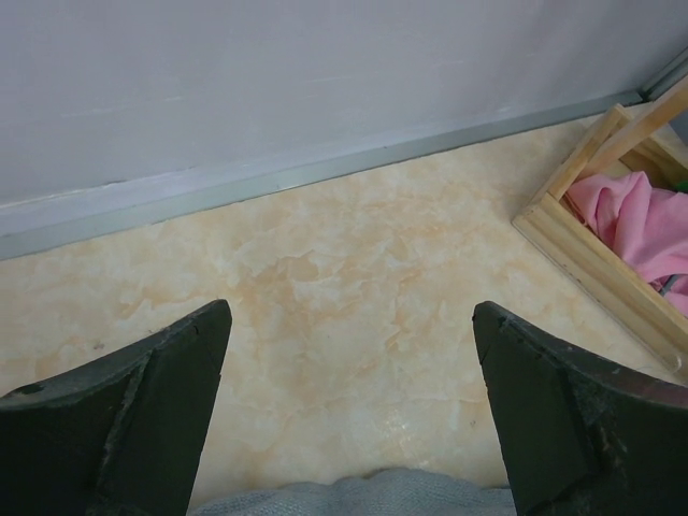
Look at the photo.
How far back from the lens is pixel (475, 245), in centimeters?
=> The estimated depth of pixel (475, 245) from the camera is 43.7 cm.
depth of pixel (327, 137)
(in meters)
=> Pixel (327, 137) sits 0.424 m from the camera.
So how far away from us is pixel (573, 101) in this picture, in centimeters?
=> From where the picture was taken, pixel (573, 101) is about 59.3 cm away.
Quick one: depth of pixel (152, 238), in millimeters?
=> From where the picture was taken, pixel (152, 238) is about 357 mm away.
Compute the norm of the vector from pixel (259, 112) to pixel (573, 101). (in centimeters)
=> Going straight from pixel (259, 112) to pixel (573, 101) covers 48.5 cm.
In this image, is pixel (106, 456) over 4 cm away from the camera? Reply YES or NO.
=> YES
